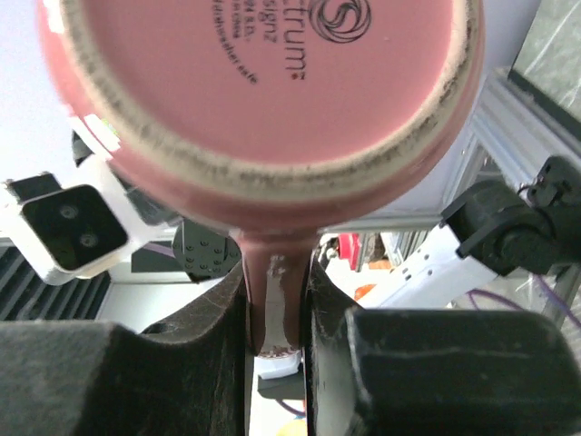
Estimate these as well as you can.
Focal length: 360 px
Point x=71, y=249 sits 7 inches from the camera.
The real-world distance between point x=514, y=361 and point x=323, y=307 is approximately 2 inches.
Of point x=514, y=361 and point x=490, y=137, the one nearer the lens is point x=514, y=361.
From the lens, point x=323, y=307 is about 3 inches away.
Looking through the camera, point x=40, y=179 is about 7 inches away.
